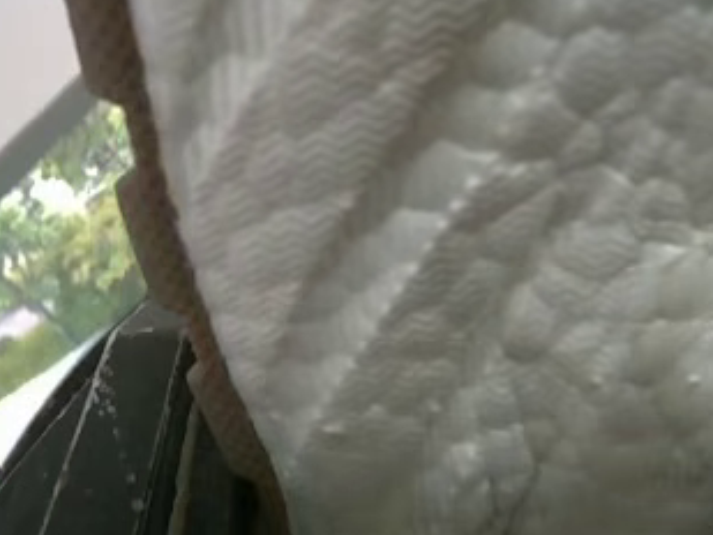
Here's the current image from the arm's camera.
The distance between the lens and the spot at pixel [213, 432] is 6.6 cm.
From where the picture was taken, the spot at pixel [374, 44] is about 5.7 cm away.
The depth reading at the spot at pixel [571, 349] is 6.0 cm.
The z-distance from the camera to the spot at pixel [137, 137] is 6.1 cm.
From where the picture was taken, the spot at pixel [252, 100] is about 5.8 cm away.
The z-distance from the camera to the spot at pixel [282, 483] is 6.4 cm.
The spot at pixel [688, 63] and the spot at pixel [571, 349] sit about 1.9 cm from each other.
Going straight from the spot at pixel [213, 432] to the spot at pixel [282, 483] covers 0.6 cm.
